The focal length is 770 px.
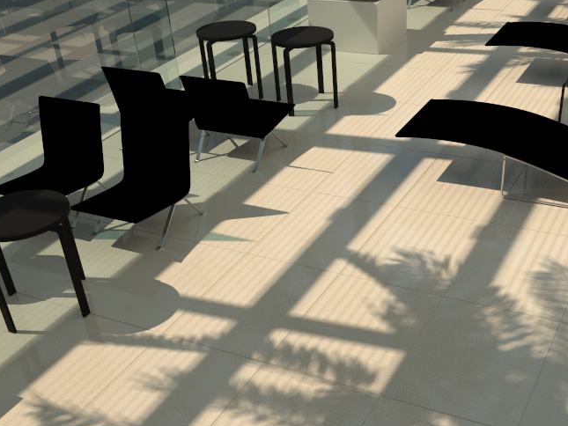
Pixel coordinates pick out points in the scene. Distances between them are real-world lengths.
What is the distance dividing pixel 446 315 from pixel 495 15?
742 centimetres

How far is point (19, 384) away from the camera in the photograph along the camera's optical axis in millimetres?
4948

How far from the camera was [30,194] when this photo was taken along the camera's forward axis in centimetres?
563

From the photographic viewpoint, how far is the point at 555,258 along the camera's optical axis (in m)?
5.70

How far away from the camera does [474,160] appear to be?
7283mm

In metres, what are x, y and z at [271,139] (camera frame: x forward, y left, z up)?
(8.12, 0.12, 0.75)

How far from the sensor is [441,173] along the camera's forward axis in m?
7.10

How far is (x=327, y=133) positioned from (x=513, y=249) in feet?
9.38

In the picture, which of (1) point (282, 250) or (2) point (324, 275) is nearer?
(2) point (324, 275)

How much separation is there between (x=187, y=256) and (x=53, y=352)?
4.55 feet

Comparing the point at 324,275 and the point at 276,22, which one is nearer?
the point at 324,275

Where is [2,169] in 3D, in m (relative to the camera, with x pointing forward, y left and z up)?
(7.33, 2.60, 0.39)

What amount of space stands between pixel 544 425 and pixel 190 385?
2156 millimetres

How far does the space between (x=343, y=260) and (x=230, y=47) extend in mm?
5200

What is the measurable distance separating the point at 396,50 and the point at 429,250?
16.5 ft

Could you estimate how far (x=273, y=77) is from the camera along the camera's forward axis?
9.84 m

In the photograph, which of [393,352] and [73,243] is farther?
[73,243]

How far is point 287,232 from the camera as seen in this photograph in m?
6.38

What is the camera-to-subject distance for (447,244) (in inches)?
236

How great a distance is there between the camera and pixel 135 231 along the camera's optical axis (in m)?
6.64

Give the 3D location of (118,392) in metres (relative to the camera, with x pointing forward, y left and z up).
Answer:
(4.78, 1.04, -1.13)

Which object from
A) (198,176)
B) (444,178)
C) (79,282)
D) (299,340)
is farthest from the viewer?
(198,176)

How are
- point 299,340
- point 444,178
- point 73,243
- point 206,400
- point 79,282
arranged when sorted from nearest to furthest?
point 206,400 → point 299,340 → point 79,282 → point 73,243 → point 444,178
